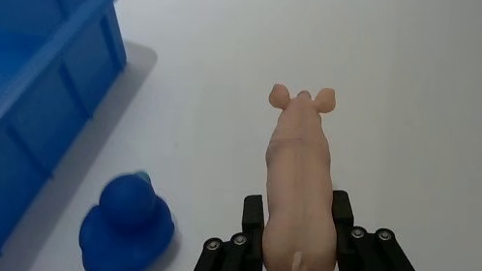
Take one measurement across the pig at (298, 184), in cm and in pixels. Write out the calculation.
True size: about 2.8 cm
Opposite edges: (266, 184), (332, 184)
Size in the image = 332 - 266 = 66 px
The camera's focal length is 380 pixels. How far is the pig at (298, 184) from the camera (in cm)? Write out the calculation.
Depth = focal length * true size / size in the image = 380 * 2.8 / 66 = 16.1 cm
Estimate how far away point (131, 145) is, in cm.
25.4
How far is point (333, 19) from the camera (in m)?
0.371
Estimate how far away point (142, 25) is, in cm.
33.1
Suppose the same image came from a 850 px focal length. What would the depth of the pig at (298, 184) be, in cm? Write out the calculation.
Depth = focal length * true size / size in the image = 850 * 2.8 / 66 = 36.1 cm
